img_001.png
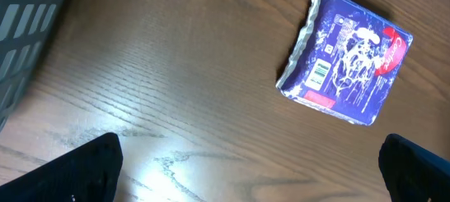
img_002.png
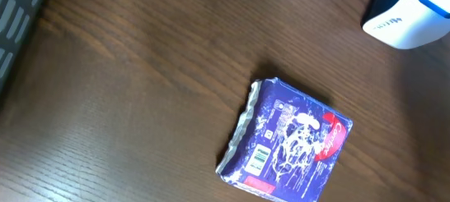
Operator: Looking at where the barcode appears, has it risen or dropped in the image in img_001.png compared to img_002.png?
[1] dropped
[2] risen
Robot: [2]
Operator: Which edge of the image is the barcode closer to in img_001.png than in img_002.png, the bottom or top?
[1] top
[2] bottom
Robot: [1]
